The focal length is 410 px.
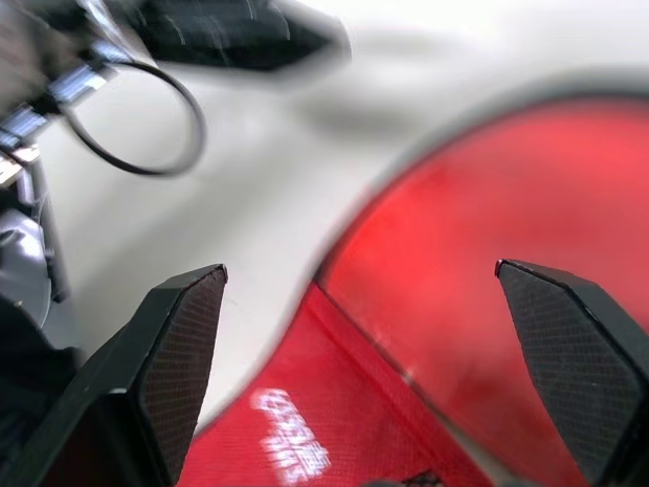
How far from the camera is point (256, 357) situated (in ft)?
0.626

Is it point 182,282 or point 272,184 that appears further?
point 272,184

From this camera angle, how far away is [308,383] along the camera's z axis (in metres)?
0.164

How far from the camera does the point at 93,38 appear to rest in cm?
19.5

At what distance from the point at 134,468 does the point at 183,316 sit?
2.5cm

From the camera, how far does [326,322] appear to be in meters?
0.178

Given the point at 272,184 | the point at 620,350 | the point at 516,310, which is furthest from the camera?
the point at 272,184

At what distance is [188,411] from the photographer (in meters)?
0.077

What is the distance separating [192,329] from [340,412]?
0.092 meters

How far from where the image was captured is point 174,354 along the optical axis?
71 mm

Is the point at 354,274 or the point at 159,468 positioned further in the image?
the point at 354,274

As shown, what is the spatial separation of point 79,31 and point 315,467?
217 millimetres

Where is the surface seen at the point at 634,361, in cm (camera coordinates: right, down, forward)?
(4.6, 1.8, 6.1)

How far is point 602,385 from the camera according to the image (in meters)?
0.066

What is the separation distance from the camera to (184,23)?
0.528 feet

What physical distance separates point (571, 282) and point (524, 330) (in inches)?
0.71

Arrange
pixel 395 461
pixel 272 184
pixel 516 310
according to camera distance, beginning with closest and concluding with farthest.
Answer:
pixel 516 310, pixel 395 461, pixel 272 184

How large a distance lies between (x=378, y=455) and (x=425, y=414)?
0.021m

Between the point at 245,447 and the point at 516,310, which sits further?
the point at 245,447

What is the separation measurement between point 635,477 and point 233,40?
0.549 feet

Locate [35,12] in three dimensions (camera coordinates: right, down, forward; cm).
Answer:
(-12.9, -10.3, 17.9)

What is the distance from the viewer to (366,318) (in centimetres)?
17.2

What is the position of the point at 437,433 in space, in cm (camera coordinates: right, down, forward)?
(3.8, 6.4, 13.9)
